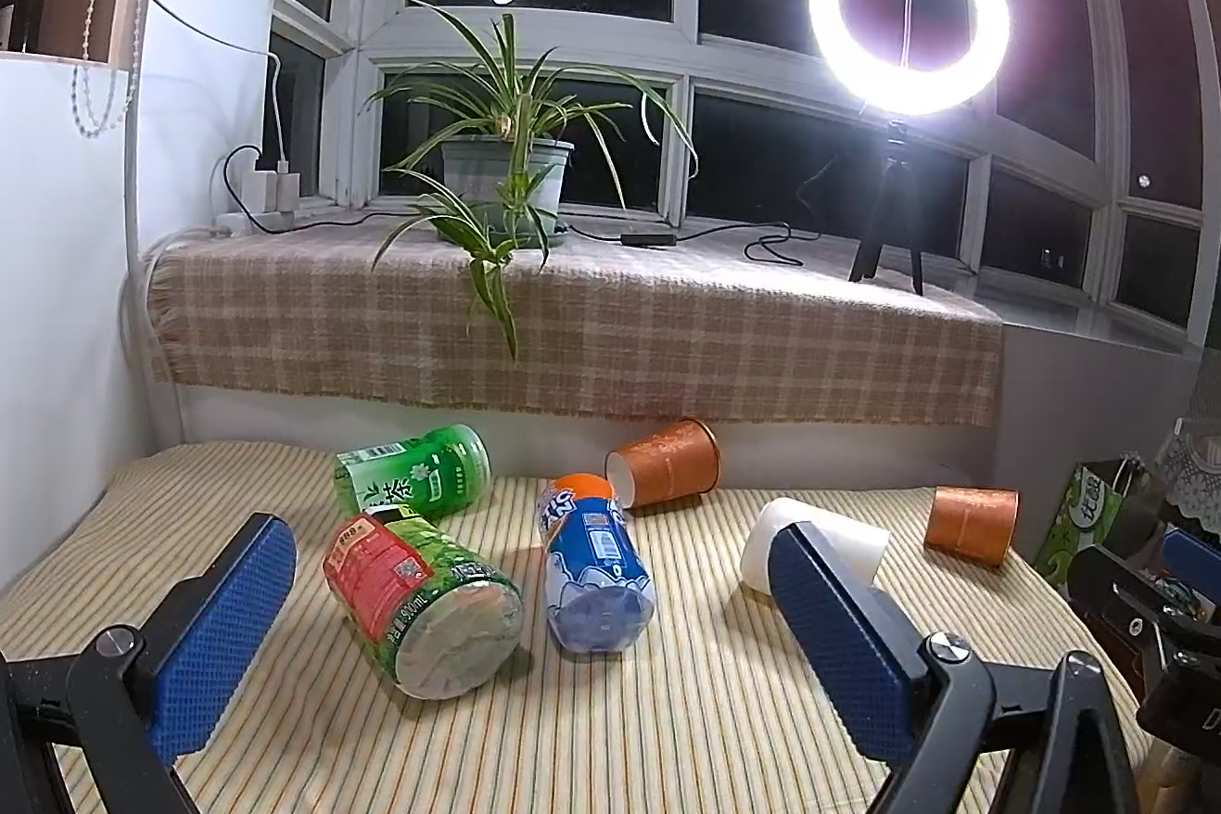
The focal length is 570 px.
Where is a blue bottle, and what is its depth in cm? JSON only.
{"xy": [600, 592], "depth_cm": 29.6}
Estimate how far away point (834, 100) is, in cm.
110.2
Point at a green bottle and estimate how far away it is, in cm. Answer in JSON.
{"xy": [440, 471], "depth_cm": 43.2}
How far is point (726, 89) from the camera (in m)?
1.115
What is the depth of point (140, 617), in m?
0.284
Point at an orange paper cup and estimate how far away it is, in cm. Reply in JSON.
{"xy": [971, 526], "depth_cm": 36.8}
